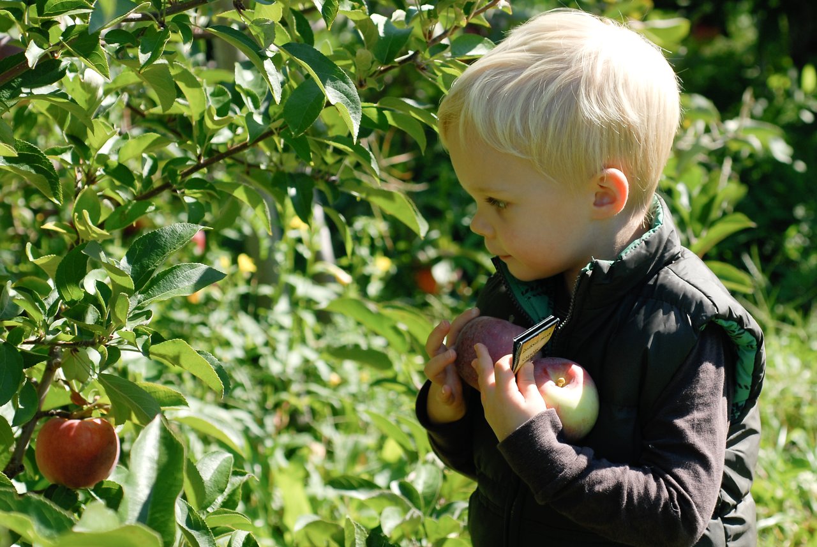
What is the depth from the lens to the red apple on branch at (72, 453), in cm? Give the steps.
Edge pixels: (35, 453), (119, 453)
Physical size across the view ≈ 5.9 cm
Apparent size = 119 - 35 = 84 px
Focal length ≈ 3040 px
Distance from the camera = focal length × physical size / apparent size = 3040 × 5.9 / 84 = 213.5 cm
